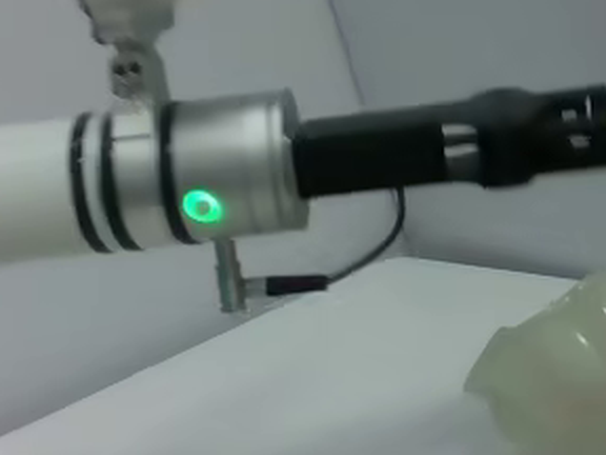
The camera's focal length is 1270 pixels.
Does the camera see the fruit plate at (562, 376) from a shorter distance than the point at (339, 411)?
Yes

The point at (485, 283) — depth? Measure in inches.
Its depth is about 34.9 in.

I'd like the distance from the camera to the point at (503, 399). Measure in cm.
Maybe 54.0 cm.

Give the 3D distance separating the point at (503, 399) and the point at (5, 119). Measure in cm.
Estimated: 50.0 cm.

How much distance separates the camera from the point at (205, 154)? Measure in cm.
Roughly 49.4 cm.

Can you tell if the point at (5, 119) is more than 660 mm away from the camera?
Yes

